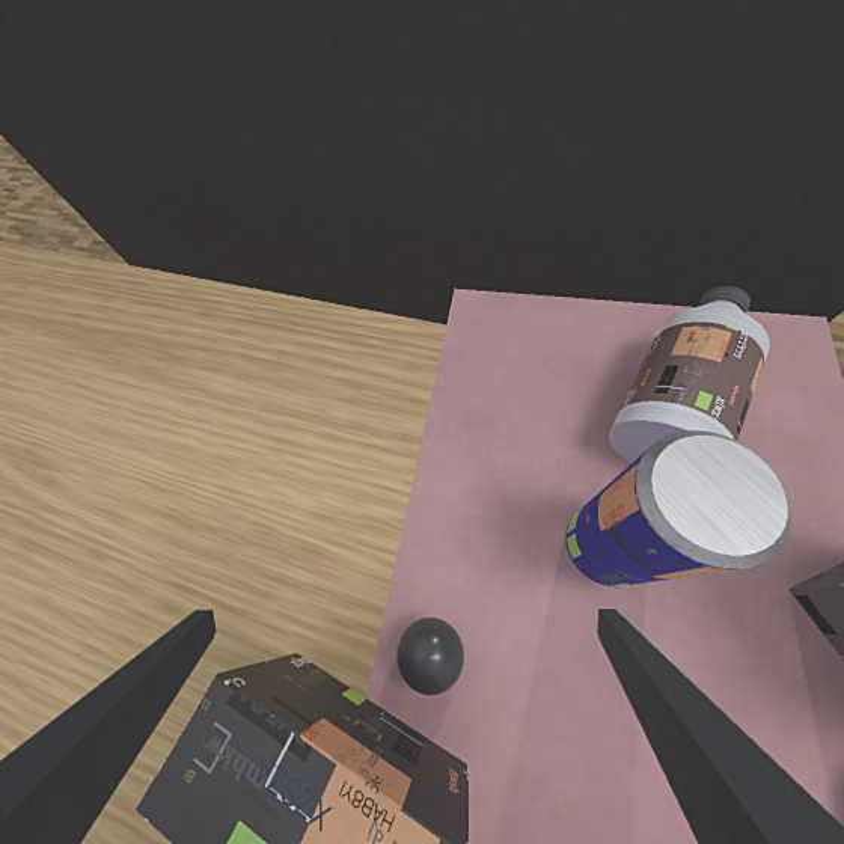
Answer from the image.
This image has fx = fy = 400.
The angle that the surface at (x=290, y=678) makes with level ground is 90 degrees.
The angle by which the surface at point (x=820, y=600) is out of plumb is 0 degrees.
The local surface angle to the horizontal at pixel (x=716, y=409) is 16 degrees.
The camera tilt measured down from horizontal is 64 degrees.
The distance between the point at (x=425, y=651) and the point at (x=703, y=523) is 153 mm.
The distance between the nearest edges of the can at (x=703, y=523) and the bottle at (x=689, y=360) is 36 mm.
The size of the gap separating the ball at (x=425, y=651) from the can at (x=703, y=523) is 87 mm.
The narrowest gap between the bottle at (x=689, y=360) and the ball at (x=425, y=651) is 162 mm.
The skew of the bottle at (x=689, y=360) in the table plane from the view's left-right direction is 58 degrees.
